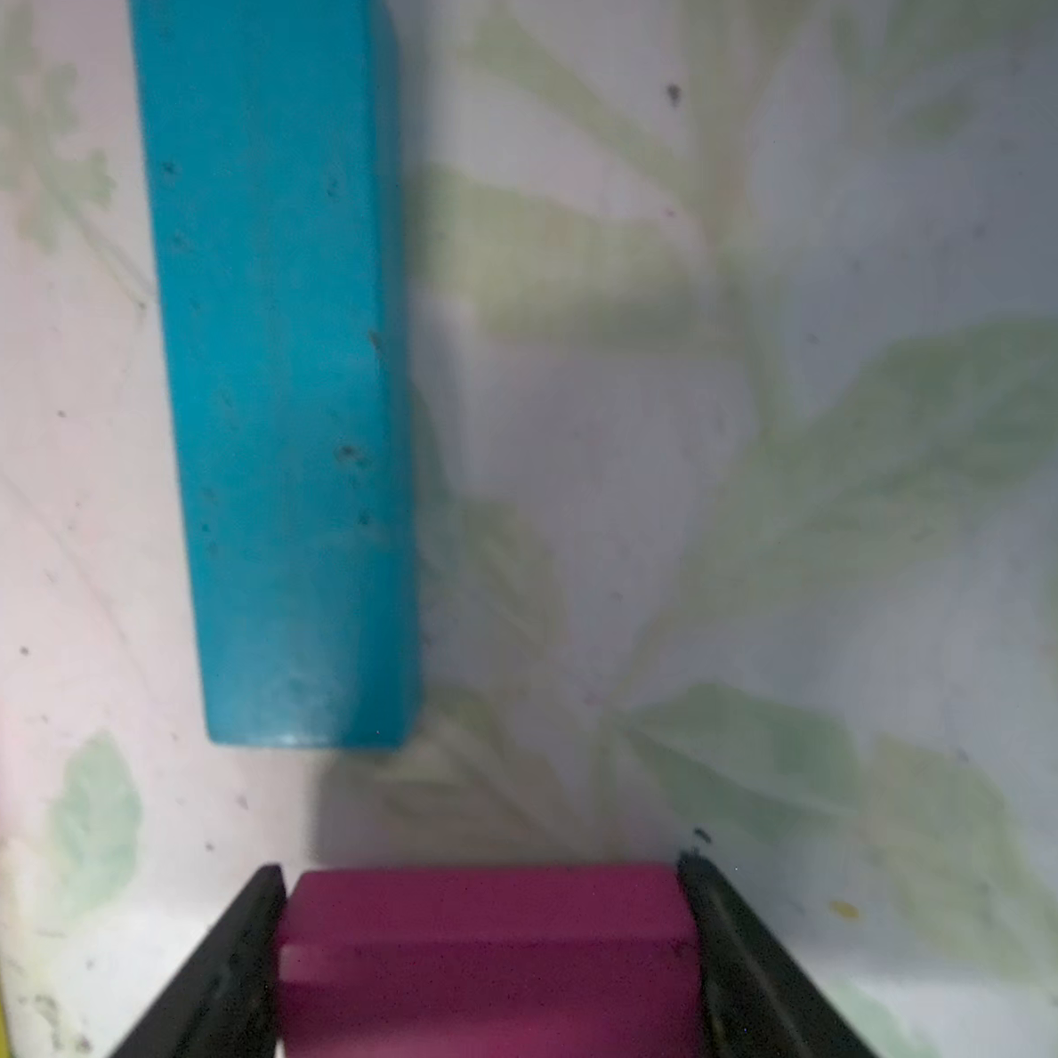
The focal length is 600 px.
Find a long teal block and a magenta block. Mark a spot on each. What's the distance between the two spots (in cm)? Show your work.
Long teal block: at (267, 69), depth ≈ 6.9 cm
Magenta block: at (427, 963), depth ≈ 8.0 cm
Gap across the image ≈ 10.5 cm
Depth gap = 8.0 − 6.9 = 1.1 cm
Distance = √(gap across the image² + depth gap²) = √(10.5² + 1.1²) = 10.6 cm
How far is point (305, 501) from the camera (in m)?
0.078
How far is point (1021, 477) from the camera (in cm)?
8.0
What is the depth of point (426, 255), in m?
0.084
